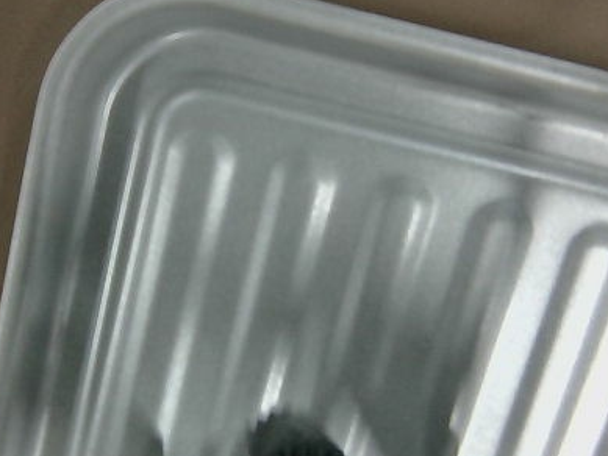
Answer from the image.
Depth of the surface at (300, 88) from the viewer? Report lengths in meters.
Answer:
0.140 meters.
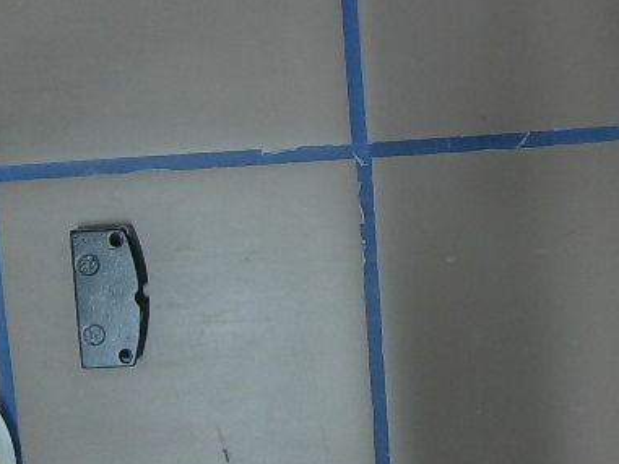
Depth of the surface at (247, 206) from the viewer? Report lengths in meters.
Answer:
0.488 meters.
